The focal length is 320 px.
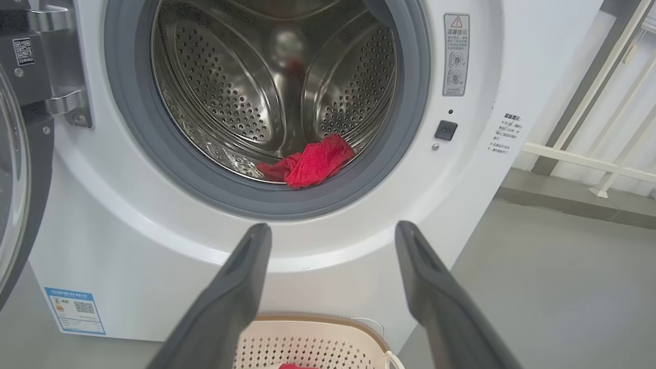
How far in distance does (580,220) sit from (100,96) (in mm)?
1551

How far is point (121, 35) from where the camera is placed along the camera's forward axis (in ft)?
0.925

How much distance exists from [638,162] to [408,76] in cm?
175.4

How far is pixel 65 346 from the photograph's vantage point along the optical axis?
48.3 cm

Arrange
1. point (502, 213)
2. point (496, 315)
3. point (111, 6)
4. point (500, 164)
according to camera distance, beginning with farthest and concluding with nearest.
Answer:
point (502, 213) > point (496, 315) > point (500, 164) > point (111, 6)

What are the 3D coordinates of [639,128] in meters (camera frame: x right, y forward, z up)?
(1.362, 1.289, 0.243)

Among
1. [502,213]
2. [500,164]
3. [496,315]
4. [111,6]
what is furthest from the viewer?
[502,213]

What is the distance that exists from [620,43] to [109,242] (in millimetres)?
1749

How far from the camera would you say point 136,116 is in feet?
1.067

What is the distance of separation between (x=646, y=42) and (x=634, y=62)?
81 mm

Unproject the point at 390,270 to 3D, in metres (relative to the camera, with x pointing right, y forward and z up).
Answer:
(0.089, 0.450, -0.124)

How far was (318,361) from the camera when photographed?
20.30 inches

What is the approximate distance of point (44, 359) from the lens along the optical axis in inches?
18.20

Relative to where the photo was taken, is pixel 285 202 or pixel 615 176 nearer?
pixel 285 202

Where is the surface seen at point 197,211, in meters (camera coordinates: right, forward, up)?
(-0.163, 0.396, -0.034)

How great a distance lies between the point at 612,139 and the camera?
1.365 meters

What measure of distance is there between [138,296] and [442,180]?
0.445 m

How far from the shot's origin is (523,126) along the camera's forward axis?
347mm

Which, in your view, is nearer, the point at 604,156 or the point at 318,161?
the point at 318,161

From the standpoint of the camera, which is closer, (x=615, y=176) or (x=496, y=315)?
(x=496, y=315)

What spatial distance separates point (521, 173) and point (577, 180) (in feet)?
1.149

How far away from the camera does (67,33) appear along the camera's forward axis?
26.9 cm

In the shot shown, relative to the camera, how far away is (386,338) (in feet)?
1.767
